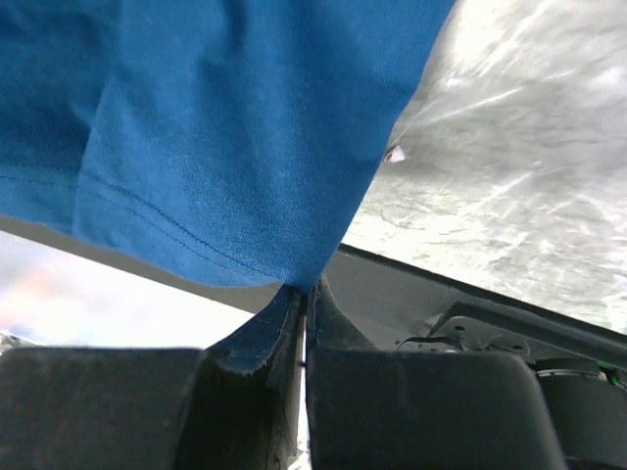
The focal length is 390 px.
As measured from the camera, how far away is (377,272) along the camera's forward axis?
24.4 cm

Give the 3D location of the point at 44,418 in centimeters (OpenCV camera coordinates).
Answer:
(-2.2, 1.5, 3.1)

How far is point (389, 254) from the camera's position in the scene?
0.23 meters

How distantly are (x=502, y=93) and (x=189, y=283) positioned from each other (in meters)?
0.26

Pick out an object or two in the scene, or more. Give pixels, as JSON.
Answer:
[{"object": "stitched hem", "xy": [183, 233]}]

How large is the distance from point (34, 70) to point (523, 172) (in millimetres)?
211

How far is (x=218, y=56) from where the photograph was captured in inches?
5.79

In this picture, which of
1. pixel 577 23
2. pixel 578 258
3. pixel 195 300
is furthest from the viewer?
pixel 195 300

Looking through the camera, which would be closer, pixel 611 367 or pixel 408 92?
pixel 408 92

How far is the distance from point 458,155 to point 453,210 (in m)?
0.03

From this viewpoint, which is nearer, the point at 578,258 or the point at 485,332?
the point at 578,258

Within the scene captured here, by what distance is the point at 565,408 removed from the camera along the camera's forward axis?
22.8 cm

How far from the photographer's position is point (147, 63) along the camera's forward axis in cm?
15.9

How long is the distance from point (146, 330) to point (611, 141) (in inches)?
17.29

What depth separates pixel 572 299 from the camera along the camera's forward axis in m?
0.22

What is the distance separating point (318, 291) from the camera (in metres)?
0.12

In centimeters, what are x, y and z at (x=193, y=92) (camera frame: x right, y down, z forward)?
(-5.1, -5.6, 15.3)

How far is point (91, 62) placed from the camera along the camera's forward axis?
0.16 metres
